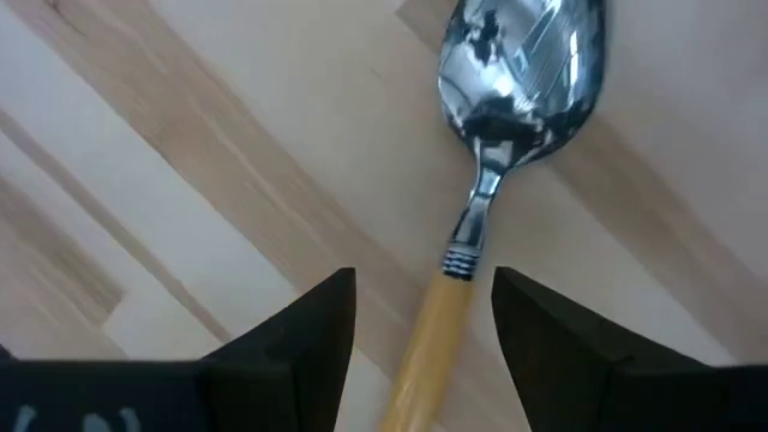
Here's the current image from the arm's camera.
Question: Does this frame include the spoon? Reply YES or NO.
Answer: YES

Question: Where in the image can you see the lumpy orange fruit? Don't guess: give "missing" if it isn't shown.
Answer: missing

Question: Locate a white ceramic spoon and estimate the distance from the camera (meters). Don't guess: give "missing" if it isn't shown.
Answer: missing

